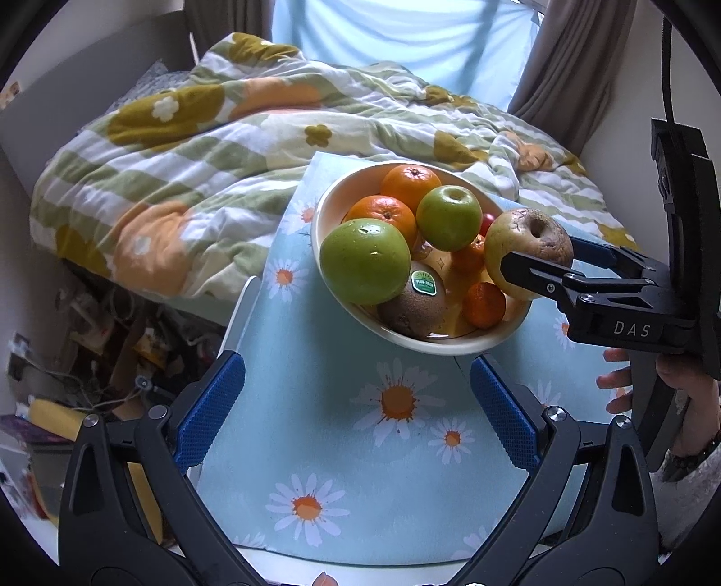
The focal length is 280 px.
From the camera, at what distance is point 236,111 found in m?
0.591

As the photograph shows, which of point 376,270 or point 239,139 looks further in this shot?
point 239,139

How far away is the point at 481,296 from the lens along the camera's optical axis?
0.637ft

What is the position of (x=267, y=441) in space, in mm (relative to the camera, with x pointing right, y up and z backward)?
(-61, -111, -154)

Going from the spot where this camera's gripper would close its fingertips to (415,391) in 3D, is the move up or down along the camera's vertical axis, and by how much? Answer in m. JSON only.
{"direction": "down", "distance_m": 0.050}

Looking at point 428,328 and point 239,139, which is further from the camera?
point 239,139

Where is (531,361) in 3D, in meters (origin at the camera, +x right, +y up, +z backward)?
(0.156, -0.078, -0.208)

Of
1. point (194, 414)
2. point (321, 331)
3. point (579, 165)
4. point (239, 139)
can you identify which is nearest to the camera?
point (194, 414)

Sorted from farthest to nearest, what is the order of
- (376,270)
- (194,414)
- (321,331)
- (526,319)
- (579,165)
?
(579,165)
(526,319)
(321,331)
(376,270)
(194,414)

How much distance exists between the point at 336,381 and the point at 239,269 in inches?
11.68

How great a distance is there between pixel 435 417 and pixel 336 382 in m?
0.077

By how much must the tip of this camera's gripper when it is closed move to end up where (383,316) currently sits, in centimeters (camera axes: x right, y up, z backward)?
(1.6, 0.8, -4.8)

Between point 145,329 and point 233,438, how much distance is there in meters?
0.658

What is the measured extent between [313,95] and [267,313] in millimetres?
722

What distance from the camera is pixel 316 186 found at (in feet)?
0.934

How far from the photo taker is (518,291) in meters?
0.173

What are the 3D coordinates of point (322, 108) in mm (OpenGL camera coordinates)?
(-107, 487, -703)

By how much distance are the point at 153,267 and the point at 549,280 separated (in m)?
0.577

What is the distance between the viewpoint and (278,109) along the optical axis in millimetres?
631

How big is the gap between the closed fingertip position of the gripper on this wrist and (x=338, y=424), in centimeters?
7.7

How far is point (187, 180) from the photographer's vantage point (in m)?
0.502

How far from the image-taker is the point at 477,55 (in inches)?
38.73

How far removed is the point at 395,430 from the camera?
170mm

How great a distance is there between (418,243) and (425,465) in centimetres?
17.3

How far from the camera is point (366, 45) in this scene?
103.5cm

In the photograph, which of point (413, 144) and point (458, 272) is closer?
point (458, 272)

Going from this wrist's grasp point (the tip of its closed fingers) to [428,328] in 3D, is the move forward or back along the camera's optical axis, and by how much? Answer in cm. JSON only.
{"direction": "forward", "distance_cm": 4.5}
